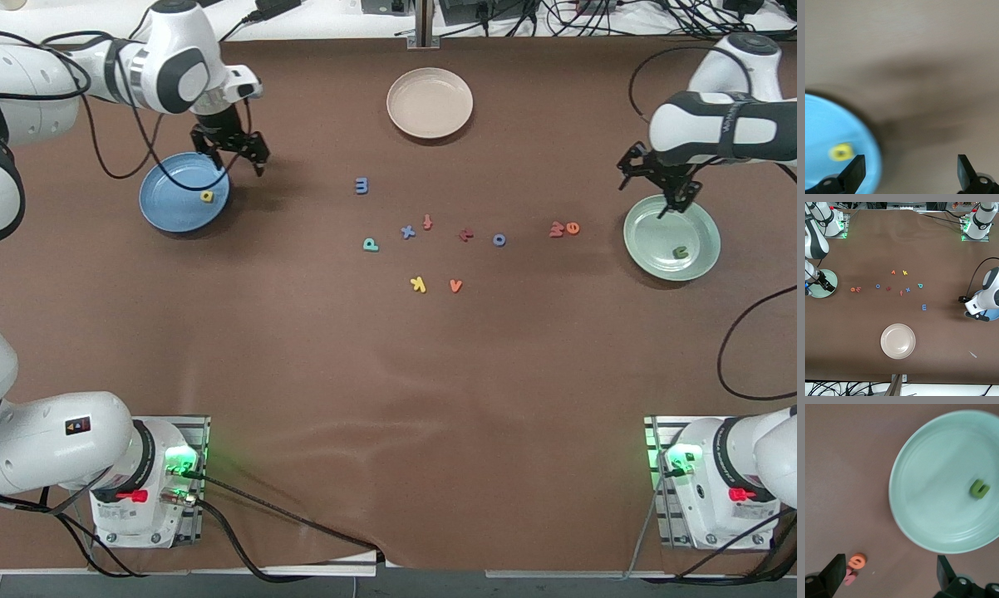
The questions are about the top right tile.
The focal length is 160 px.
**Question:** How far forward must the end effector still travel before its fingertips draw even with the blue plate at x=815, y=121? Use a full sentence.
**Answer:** The blue plate at x=815, y=121 lies ahead of the gripper tips, along the gripper axis, by 4.1 cm.

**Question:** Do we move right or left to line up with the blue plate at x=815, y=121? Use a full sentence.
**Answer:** With respect to the fingers, the blue plate at x=815, y=121 is located on the left.

